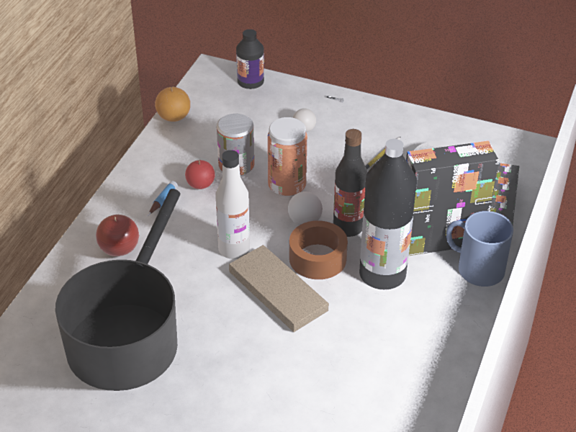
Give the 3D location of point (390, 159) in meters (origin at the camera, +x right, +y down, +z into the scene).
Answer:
(0.172, -0.095, 1.886)

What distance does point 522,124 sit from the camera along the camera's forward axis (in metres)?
3.47

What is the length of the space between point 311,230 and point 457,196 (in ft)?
0.92

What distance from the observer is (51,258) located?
6.954 ft

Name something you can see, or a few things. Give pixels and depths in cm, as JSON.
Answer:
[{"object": "bottle", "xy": [232, 209], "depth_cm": 203.2}, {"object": "box", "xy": [279, 288], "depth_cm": 203.6}]

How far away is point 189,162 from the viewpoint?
7.614 feet

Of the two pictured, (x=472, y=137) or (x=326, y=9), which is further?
(x=326, y=9)

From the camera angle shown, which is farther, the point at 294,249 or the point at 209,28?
the point at 209,28

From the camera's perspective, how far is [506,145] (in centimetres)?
236.4

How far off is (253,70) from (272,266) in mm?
572

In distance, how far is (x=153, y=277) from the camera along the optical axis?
77.08 inches

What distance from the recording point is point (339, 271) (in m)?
2.09

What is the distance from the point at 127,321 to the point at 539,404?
1.16 m

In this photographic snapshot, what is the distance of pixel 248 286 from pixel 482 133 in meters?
0.67

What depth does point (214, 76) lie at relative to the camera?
2.53 metres

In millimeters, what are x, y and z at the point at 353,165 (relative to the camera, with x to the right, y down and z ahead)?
(120, -93, 2055)

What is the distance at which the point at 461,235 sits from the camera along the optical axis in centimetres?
211.9

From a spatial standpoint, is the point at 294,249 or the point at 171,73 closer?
the point at 294,249
